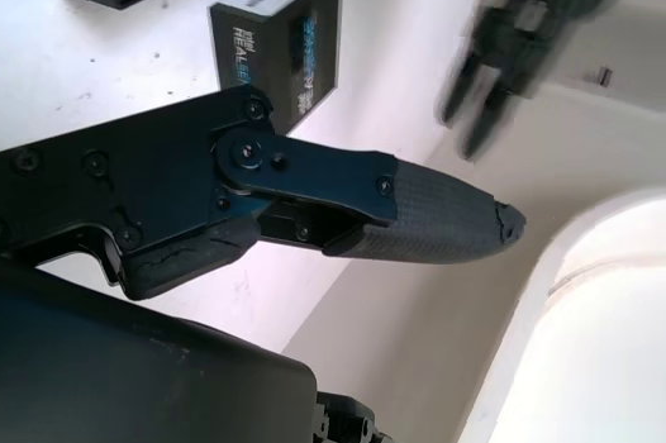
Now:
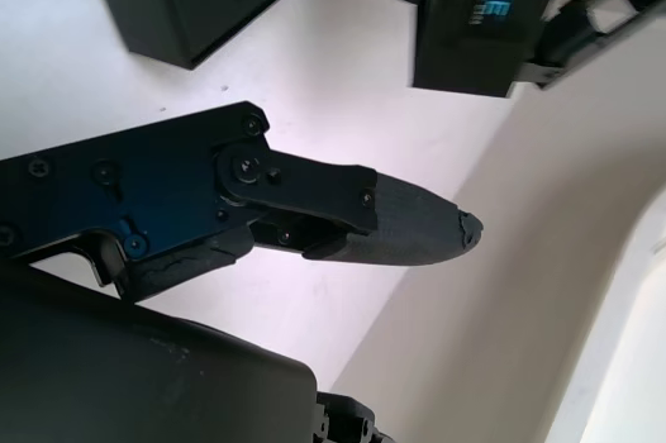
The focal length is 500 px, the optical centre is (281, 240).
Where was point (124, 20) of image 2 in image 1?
out of view
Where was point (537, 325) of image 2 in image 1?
[451, 349]
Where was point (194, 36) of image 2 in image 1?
out of view
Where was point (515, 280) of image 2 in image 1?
[433, 305]
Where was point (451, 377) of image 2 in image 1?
[368, 396]
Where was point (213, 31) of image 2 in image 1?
out of view
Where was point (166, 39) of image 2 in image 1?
out of view
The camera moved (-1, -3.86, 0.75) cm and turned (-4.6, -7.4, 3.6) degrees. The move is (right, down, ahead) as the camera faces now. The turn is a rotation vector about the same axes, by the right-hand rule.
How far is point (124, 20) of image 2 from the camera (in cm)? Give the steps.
Same point in image 1: out of view, so can't triangulate
Depth by eye ~ 19.4 cm
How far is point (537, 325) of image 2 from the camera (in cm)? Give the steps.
Same point in image 1: (451, 349)
Lens distortion: small
Without the rotation = (451, 349) rotated by (4.6, 7.4, -3.6) degrees = (529, 299)
Shift in y = 299 - 325 = -26 px
Pixels from centre = 299 - 240 = 59 px
Depth = (focal length * move down - pixels from centre * move ahead) / shift = (500 * (-3.86) - 59 * 0.75) / (-26) = (-1930 - 44.25) / (-26) = -1974.25 / (-26) = 75.9 cm
